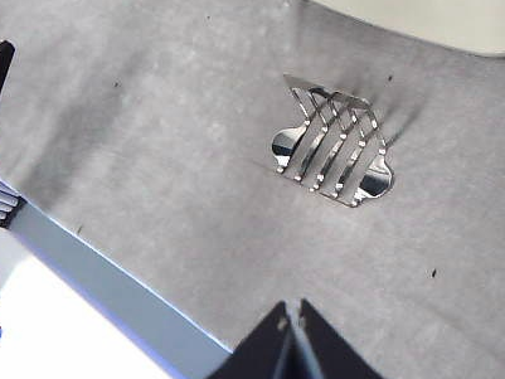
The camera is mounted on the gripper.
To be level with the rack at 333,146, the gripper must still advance 35.2 cm.
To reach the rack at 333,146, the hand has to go right.
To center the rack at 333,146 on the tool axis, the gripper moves 3.3 cm right and 5.2 cm down.
